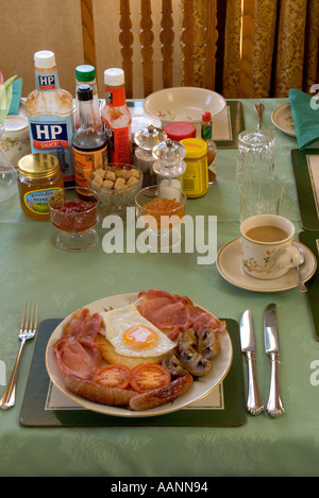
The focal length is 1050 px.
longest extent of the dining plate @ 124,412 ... 0.8 ft
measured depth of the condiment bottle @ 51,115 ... 5.9 ft
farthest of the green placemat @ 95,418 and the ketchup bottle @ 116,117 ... the ketchup bottle
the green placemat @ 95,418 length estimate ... 1.0 ft
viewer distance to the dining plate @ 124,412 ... 4.5 ft
